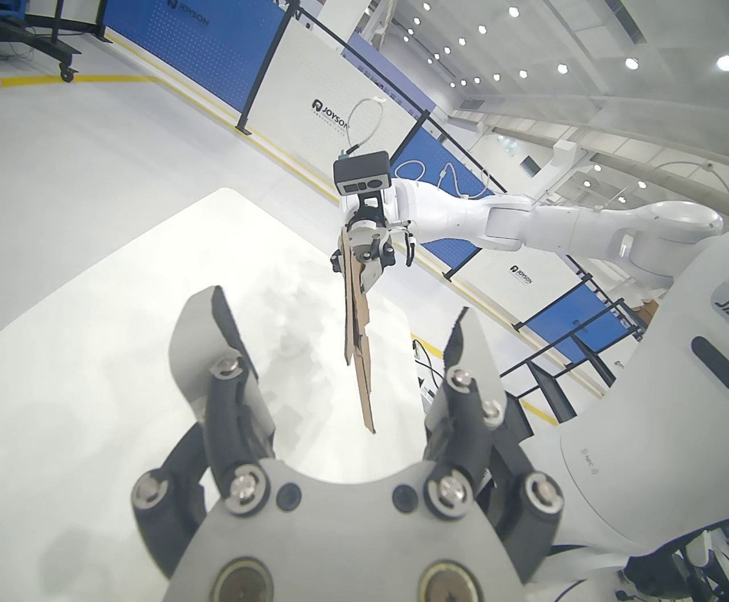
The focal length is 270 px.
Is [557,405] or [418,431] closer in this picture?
[418,431]

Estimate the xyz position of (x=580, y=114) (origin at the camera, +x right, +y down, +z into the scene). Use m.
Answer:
(4.146, -3.413, 4.498)

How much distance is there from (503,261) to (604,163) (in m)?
3.351

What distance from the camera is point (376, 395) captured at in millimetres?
507

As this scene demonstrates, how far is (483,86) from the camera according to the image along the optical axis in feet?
17.448

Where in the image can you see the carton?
(356, 336)

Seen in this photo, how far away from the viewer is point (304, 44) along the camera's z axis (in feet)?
7.269

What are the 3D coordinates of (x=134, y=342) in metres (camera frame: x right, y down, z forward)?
(-0.243, 0.042, 0.300)

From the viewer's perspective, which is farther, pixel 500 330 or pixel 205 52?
pixel 500 330

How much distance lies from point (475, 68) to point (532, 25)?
1424 millimetres

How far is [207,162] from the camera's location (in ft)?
6.212

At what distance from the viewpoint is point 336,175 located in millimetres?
321

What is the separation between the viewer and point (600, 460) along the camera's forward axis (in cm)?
37.3

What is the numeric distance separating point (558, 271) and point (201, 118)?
13.381 feet

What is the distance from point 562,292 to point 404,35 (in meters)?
5.674

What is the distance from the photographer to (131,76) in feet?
6.753

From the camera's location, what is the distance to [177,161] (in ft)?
5.534

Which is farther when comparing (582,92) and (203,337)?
(582,92)
